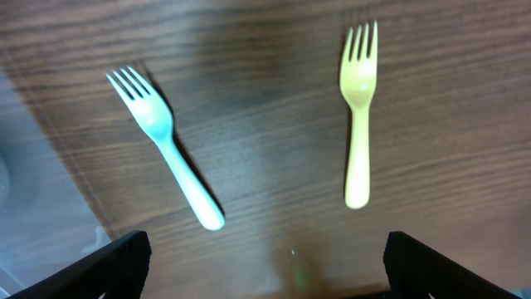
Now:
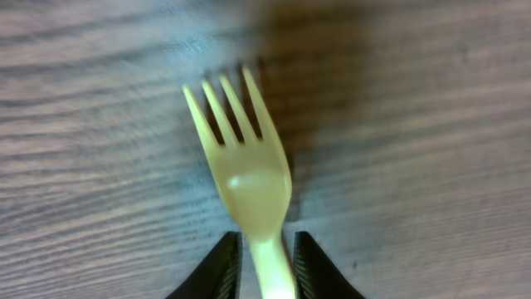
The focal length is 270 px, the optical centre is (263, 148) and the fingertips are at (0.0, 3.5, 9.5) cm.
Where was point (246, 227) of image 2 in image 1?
[355, 103]
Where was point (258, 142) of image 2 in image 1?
[366, 59]
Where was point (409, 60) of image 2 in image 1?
[436, 20]
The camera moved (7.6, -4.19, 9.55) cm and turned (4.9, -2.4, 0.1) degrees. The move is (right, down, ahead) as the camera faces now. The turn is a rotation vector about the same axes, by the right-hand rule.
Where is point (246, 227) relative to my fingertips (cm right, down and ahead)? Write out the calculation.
Same point in image 1: (355, 103)
Lens distortion: small
Corrected for the turn = (355, 103) rotated by (-4.9, 2.4, -0.1) degrees = (367, 126)
Disparity in x = 367 - 246 = 121 px
Pixels from centre = 367 - 263 = 104 px
Depth = (focal length * move right - pixels from centre * move ahead) / disparity = (270 * 7.6 - 104 * 9.55) / 121 = (2052 - 993.2) / 121 = 1058.8 / 121 = 8.8 cm
Right of the camera = (x - centre x) * depth / focal length = (246 - 263) * 8.8 / 270 = -0.6 cm
Down from the camera = (y - centre y) * depth / focal length = (227 - 148) * 8.8 / 270 = 2.6 cm
Offset = (right, down, depth) - fingertips = (-0.6, 2.6, 8.8) - (0.0, 3.5, 9.5) = (-0.6, -0.9, -0.7) cm
Is that point where the fingertips would close? maybe
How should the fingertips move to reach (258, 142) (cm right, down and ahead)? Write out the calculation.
Same point in image 1: (366, 59)
Lens distortion: small
Corrected for the turn = (366, 59) rotated by (-4.9, 2.4, -0.1) degrees = (376, 83)
Disparity in x = 376 - 258 = 118 px
Pixels from centre = 376 - 263 = 113 px
Depth = (focal length * move right - pixels from centre * move ahead) / disparity = (270 * 7.6 - 113 * 9.55) / 118 = (2052 - 1079.15) / 118 = 972.85 / 118 = 8.2 cm
Right of the camera = (x - centre x) * depth / focal length = (258 - 263) * 8.2 / 270 = -0.2 cm
Down from the camera = (y - centre y) * depth / focal length = (142 - 148) * 8.2 / 270 = -0.2 cm
Offset = (right, down, depth) - fingertips = (-0.2, -0.2, 8.2) - (0.0, 3.5, 9.5) = (-0.2, -3.7, -1.3) cm
Is that point where the fingertips would close? no
